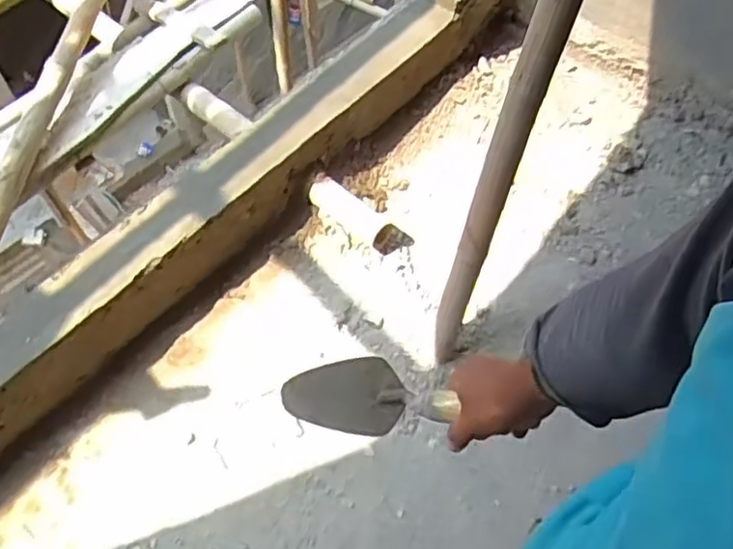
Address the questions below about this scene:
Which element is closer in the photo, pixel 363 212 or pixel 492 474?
pixel 492 474

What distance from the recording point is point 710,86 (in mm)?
1785

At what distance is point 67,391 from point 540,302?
104.6 centimetres

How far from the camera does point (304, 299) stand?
1.58 meters

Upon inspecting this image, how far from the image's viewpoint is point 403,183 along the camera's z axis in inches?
70.64

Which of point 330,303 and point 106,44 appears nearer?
point 330,303

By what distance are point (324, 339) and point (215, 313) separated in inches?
9.89

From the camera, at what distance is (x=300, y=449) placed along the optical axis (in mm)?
1436

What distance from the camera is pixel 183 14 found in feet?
5.78

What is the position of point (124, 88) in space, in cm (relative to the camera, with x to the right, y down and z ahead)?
(-61.4, -47.2, 171.6)

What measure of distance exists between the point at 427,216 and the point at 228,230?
0.51 meters

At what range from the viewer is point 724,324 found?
0.24 metres

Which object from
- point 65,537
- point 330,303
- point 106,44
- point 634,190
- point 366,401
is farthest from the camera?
point 106,44

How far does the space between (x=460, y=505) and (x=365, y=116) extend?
0.91m

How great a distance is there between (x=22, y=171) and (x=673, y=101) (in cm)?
163.5

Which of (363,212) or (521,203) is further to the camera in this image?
(521,203)

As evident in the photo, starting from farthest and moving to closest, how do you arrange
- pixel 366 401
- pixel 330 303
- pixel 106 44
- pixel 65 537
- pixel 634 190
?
pixel 106 44 > pixel 634 190 > pixel 330 303 > pixel 65 537 > pixel 366 401

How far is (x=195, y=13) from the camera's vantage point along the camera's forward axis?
176.0cm

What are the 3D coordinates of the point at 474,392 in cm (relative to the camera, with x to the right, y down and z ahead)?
(10.8, 11.7, 71.0)

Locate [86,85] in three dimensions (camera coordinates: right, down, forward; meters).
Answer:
(-0.703, -0.475, 1.697)

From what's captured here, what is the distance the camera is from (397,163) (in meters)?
1.84

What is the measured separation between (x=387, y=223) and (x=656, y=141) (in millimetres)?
800

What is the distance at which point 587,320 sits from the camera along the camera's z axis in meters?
0.54
